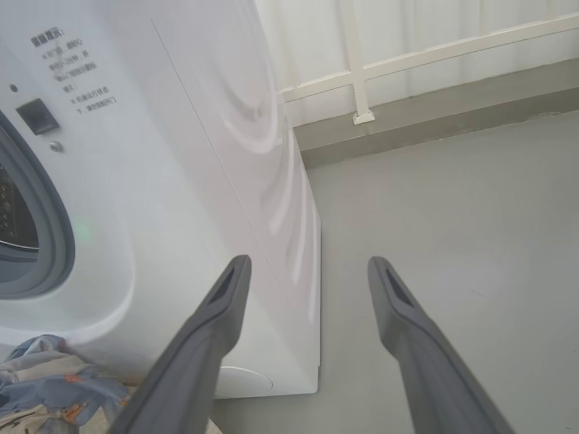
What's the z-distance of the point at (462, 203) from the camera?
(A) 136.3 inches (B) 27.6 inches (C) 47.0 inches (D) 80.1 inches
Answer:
B
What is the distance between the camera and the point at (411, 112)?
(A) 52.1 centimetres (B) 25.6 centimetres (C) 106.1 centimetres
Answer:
C
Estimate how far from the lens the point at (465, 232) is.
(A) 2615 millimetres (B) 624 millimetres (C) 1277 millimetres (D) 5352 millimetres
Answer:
B
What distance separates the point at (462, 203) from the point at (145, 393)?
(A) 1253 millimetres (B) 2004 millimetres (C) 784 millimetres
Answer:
C
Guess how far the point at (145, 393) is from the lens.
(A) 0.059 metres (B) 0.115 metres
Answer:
A
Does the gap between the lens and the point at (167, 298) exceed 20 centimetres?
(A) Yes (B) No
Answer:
A
